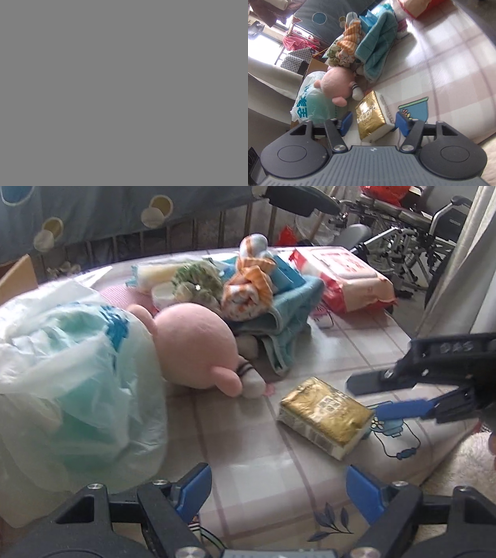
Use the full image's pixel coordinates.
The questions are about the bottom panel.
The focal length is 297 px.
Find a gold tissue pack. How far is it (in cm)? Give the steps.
Position in the image: (324, 411)
Edge pixels: (290, 392), (360, 439)
Span in the image = sqrt((360 - 290)^2 + (439 - 392)^2) = 84 px
Real span ≈ 7.3 cm
Distance from the camera = focal length * real span / span in the image = 297 * 7.3 / 84 = 25.8 cm
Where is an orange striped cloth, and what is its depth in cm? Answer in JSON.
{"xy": [248, 291], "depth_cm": 28.5}
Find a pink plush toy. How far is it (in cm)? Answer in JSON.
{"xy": [196, 349], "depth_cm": 23.0}
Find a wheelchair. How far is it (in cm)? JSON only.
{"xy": [427, 236], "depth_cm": 92.4}
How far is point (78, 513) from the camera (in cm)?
7.6
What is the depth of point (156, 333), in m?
0.229
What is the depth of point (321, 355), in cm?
34.6
